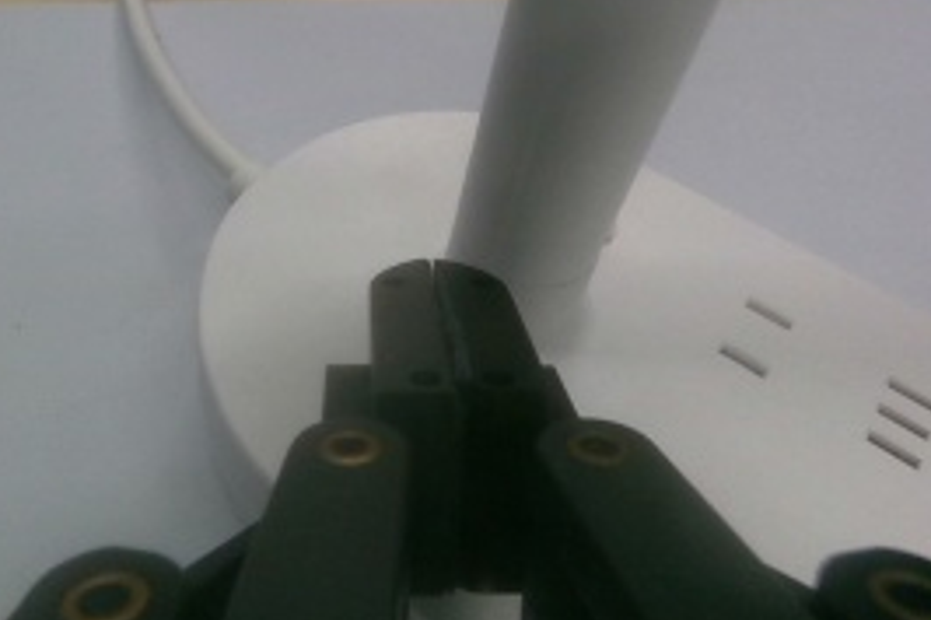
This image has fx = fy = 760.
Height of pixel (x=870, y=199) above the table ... 0 mm
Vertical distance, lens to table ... 132 mm
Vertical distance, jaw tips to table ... 40 mm
